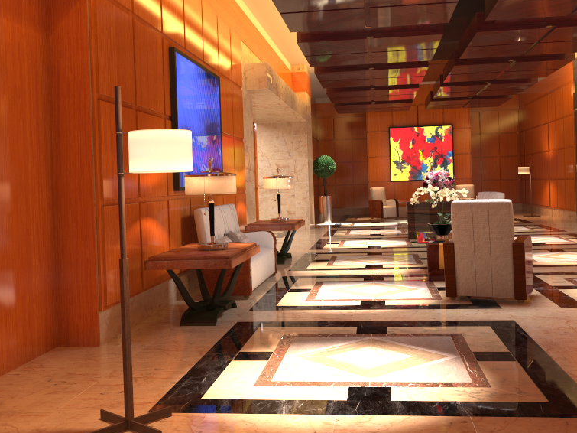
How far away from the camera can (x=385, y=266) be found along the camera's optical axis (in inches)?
364

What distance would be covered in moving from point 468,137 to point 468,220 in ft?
51.3

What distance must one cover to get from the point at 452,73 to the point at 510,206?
26.3 ft

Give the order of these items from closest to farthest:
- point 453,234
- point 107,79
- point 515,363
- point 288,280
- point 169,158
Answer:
point 169,158 → point 515,363 → point 107,79 → point 453,234 → point 288,280

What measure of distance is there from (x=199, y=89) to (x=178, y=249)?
2408mm

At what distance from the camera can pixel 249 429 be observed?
10.7ft

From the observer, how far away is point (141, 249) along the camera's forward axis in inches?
233

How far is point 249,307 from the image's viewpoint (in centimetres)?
647

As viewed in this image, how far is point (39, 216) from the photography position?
4.88 m

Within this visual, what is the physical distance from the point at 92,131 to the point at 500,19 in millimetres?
6210

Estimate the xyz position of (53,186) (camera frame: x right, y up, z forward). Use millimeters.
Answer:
(-1761, 227, 5065)

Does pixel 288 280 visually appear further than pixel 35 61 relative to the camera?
Yes

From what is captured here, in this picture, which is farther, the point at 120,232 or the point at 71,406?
the point at 71,406

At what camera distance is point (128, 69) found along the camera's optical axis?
222 inches

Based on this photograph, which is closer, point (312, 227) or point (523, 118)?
point (312, 227)

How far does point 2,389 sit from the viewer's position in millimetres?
4061

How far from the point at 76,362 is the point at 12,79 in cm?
196

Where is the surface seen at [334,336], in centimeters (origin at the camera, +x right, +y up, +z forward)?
(35, -91, 517)

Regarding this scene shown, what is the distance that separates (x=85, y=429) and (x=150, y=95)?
3.60 metres

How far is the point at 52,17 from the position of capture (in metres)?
5.00

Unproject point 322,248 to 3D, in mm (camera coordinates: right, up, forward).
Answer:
(615, -565, 12127)

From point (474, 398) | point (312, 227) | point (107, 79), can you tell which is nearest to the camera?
point (474, 398)

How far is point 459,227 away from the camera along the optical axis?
6.32m
